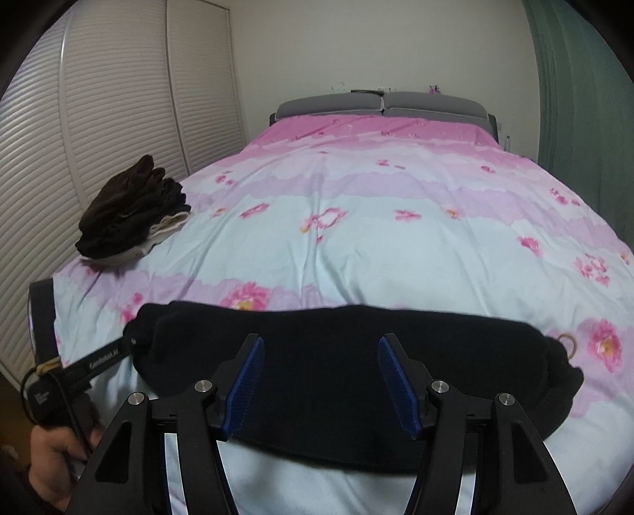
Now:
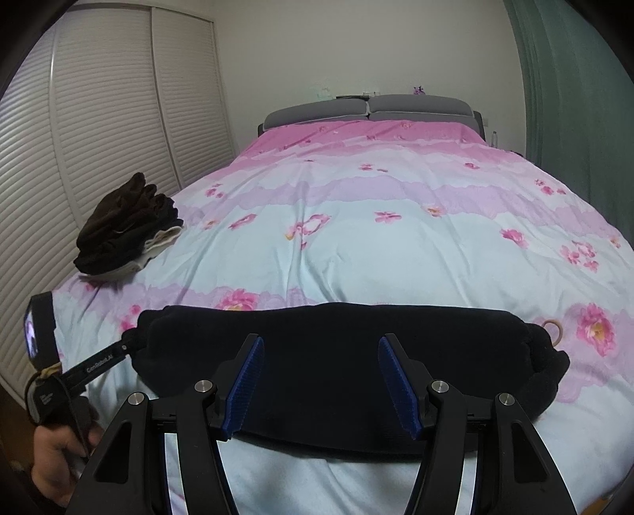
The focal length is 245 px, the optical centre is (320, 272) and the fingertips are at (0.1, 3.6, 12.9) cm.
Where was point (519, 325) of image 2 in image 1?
[537, 338]
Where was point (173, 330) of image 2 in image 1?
[178, 329]
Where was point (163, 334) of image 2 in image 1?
[168, 333]
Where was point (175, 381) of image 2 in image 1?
[177, 382]
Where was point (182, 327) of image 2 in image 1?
[187, 326]
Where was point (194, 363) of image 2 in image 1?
[197, 363]
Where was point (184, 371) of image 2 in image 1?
[186, 371]
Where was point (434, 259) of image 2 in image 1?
[454, 263]
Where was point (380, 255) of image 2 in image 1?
[400, 255]
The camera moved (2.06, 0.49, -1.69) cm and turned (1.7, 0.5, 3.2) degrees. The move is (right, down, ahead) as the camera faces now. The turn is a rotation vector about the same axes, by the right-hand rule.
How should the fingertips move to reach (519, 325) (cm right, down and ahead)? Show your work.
In image 1: (537, 338)
Lens distortion: too large to triangulate
Estimated depth ≈ 19.0 cm
Right of the camera ≈ 21.1 cm
Down from the camera ≈ 5.6 cm
Offset = (right, down, depth) - fingertips = (21.1, 5.6, 19.0) - (0.1, 3.6, 12.9) = (21.0, 2.0, 6.1) cm
Between the fingers? no
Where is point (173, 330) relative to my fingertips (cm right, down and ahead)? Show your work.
In image 1: (178, 329)
Lens distortion: too large to triangulate
Estimated depth ≈ 24.6 cm
Right of the camera ≈ -17.3 cm
Down from the camera ≈ 6.8 cm
Offset = (right, down, depth) - fingertips = (-17.3, 6.8, 24.6) - (0.1, 3.6, 12.9) = (-17.4, 3.2, 11.7) cm
Between the fingers? no
